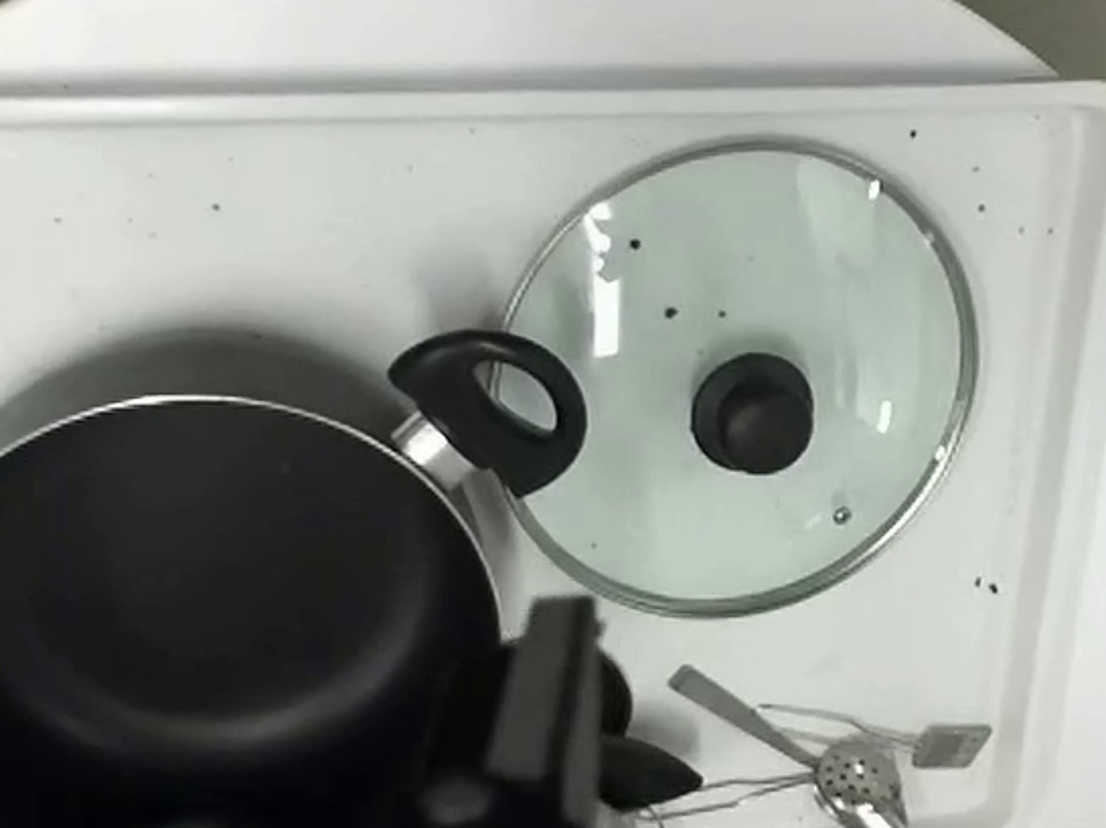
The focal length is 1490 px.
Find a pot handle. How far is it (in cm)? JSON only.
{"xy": [521, 448], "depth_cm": 59.6}
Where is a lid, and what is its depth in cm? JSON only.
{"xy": [746, 292], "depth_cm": 71.8}
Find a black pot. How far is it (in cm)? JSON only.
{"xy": [189, 620], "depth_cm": 71.3}
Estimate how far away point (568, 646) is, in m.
0.14
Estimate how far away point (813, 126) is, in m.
0.69
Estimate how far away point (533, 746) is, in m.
0.12
